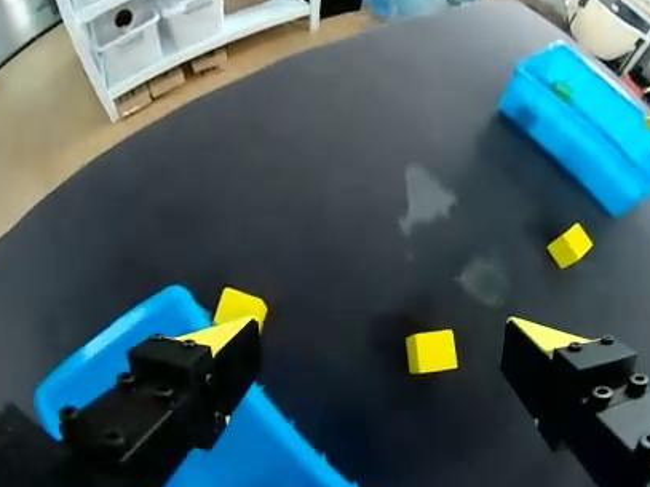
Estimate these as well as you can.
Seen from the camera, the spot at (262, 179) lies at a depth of thirty-one centimetres.
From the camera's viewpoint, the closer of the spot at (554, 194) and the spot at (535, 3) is the spot at (554, 194).
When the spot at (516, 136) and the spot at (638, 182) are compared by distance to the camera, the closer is the spot at (638, 182).
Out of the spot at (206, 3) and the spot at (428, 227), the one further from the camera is the spot at (206, 3).
